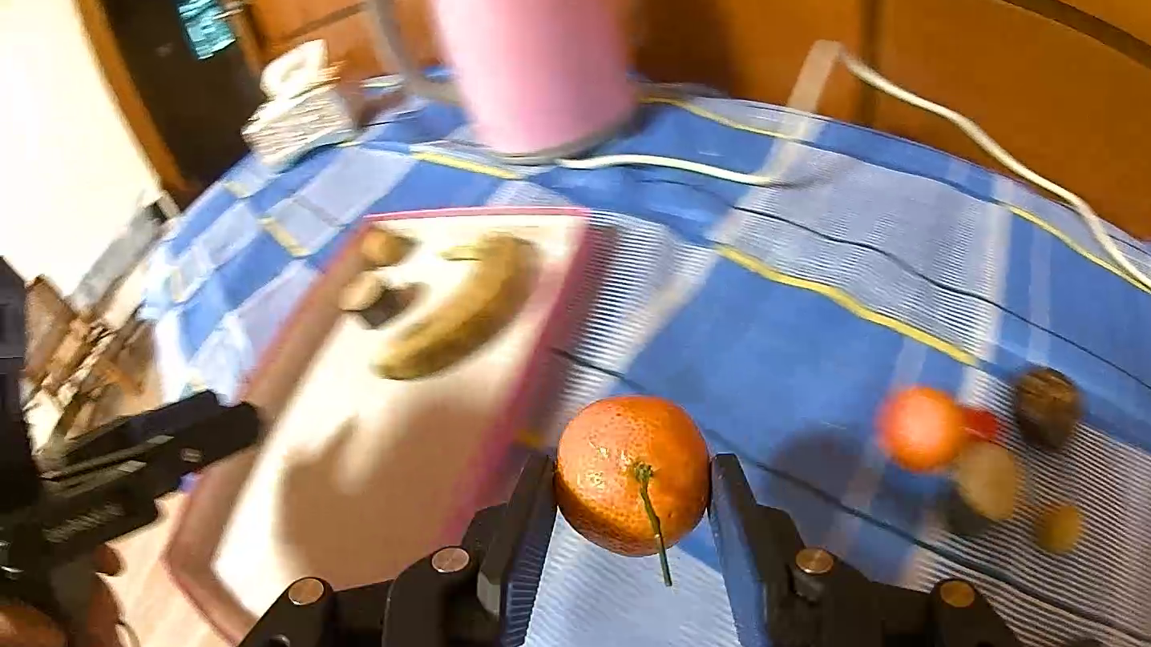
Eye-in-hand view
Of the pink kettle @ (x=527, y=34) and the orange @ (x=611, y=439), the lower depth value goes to the orange.
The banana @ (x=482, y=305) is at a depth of 25.7 centimeters.
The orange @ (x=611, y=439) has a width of 3.5 centimeters.
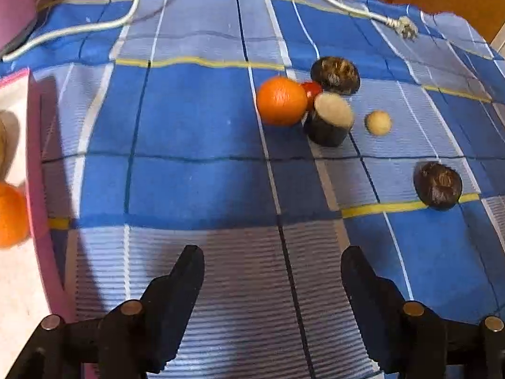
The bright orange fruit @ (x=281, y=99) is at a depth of 20.2 centimeters.
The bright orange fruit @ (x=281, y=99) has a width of 3.7 centimeters.
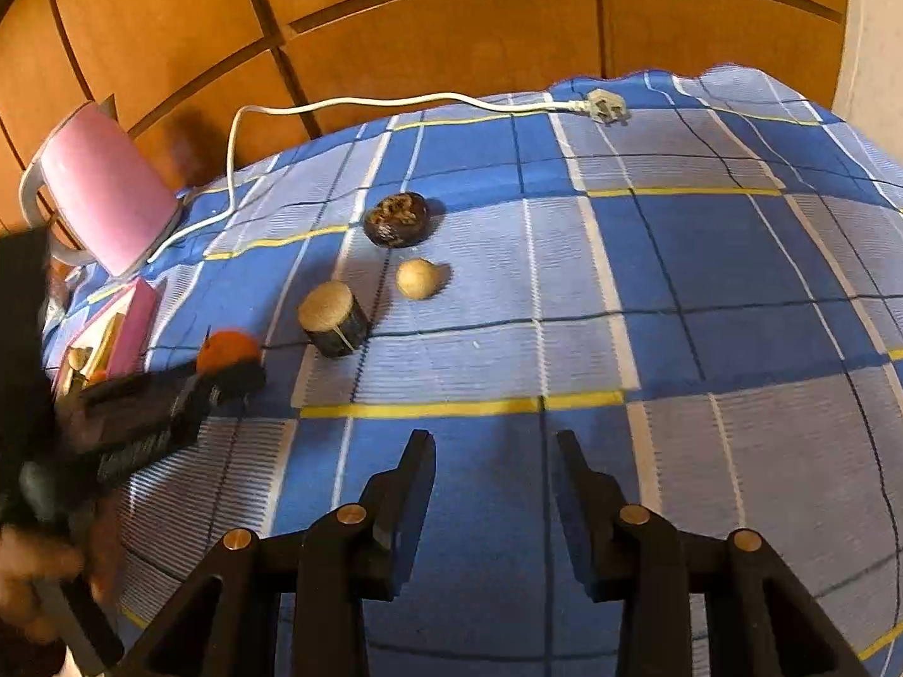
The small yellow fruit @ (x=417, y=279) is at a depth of 20.9 centimeters.
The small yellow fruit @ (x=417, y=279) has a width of 2.5 centimeters.
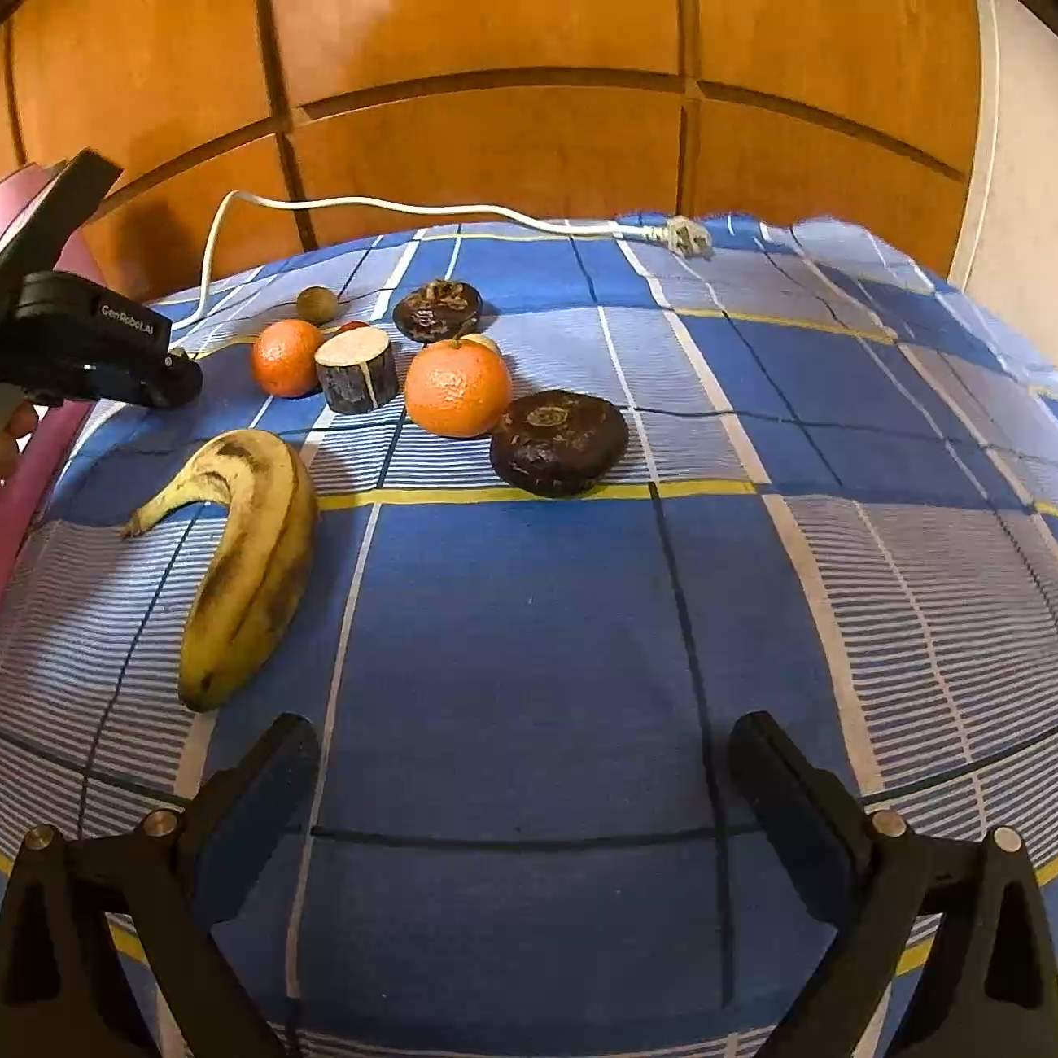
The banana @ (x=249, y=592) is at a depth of 11.4 centimeters.
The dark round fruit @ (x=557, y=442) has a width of 4.1 centimeters.
